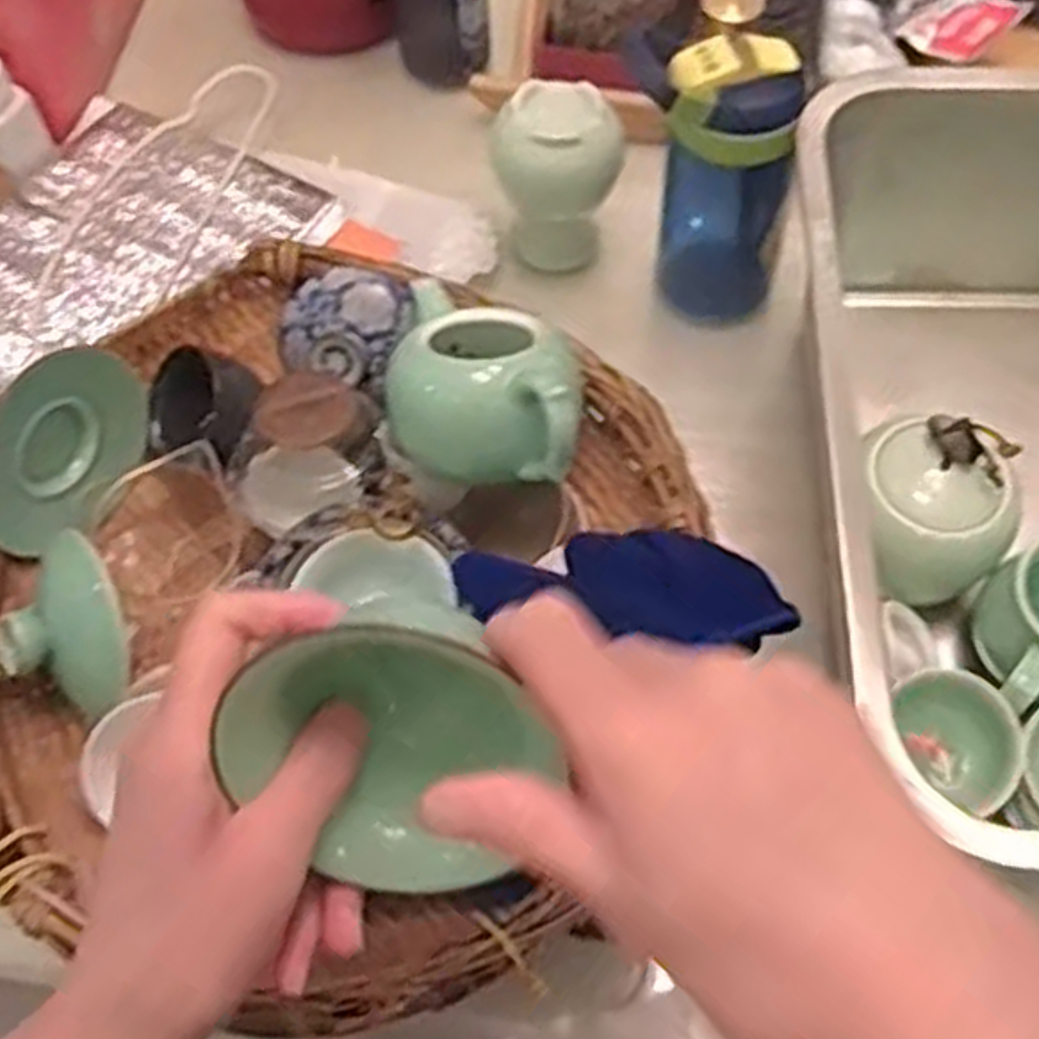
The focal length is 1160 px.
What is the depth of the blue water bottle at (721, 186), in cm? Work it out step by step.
Endpoints: (787, 47), (736, 324)
Physical span ≈ 15.4 cm
Apparent span = √((787 - 736)² + (324 - 47)²) = 282 px
Depth = focal length × physical span / apparent span = 1160 × 15.4 / 282 = 63.3 cm
